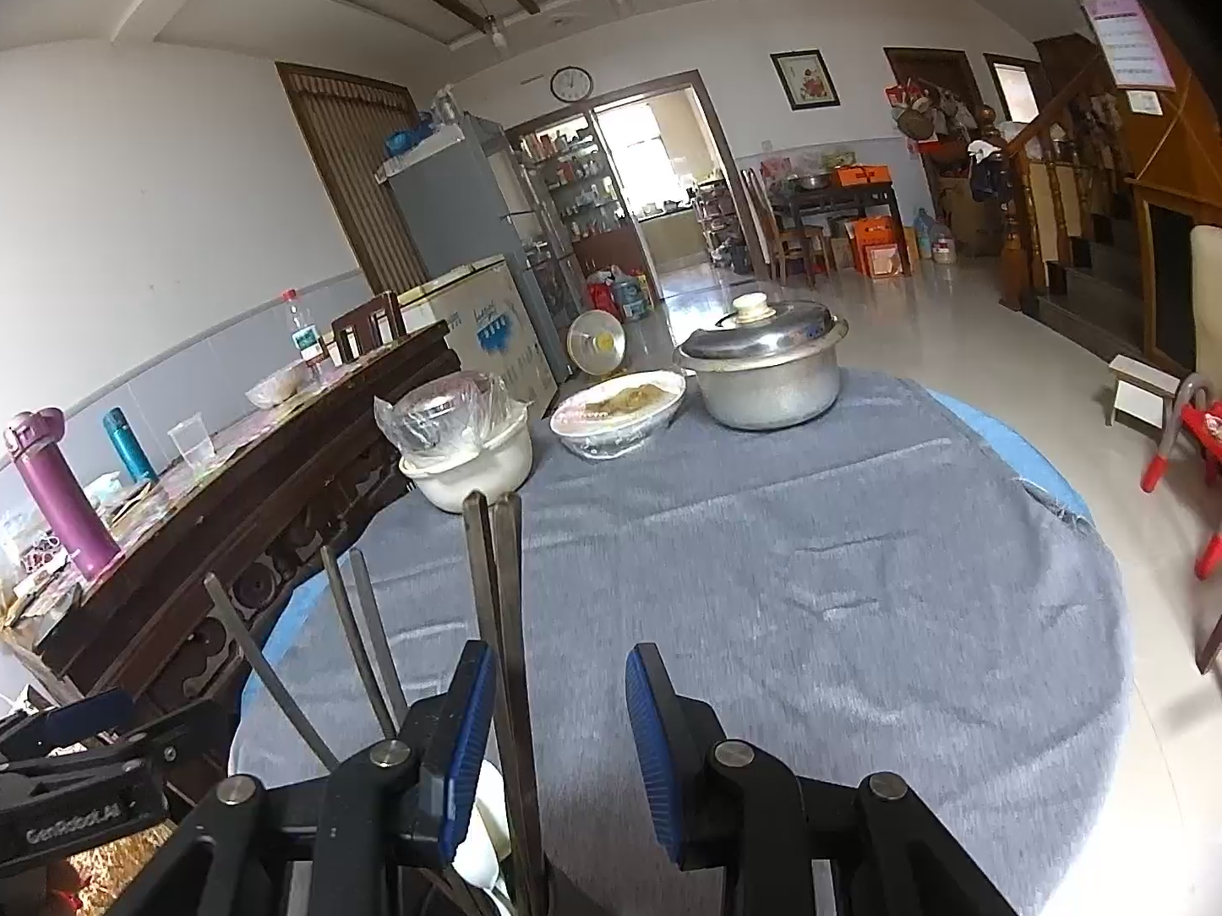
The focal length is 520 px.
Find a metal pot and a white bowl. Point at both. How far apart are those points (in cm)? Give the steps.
Metal pot: at (764, 367), depth ≈ 49.6 cm
White bowl: at (501, 466), depth ≈ 62.7 cm
Offset in the image plane ≈ 29.9 cm
Depth offset = 62.7 − 49.6 = 13.1 cm
Straight-line distance = √(offset in the image plane² + depth offset²) = √(29.9² + 13.1²) = 32.6 cm
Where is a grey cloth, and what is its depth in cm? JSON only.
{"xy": [853, 580], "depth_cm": 33.4}
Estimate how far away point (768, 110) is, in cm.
309.4
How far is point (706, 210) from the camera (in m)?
4.083
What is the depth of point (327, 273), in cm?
211.5
